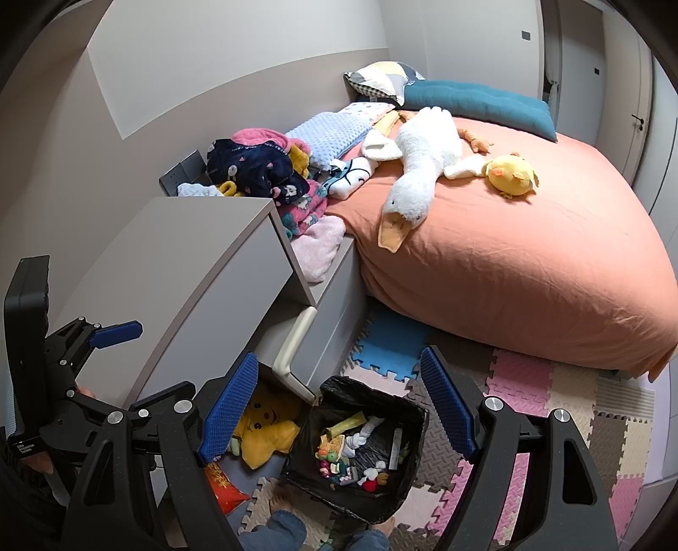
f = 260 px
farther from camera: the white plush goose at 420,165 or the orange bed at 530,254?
The white plush goose.
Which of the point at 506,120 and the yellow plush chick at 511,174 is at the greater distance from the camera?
The point at 506,120.
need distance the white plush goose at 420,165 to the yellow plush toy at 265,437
106.0 cm.
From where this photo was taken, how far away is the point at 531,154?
93.5 cm.
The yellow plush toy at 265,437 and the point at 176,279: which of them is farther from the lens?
The yellow plush toy at 265,437.
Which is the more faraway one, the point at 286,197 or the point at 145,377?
The point at 286,197.
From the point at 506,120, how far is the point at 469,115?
25.4 cm.
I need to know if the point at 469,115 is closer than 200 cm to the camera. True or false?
True.
